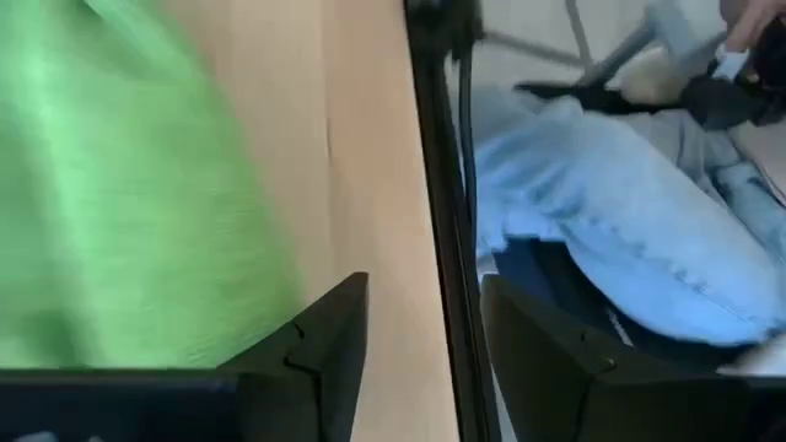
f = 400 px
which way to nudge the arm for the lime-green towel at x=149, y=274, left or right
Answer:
left
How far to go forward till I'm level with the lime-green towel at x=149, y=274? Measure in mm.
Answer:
25 mm
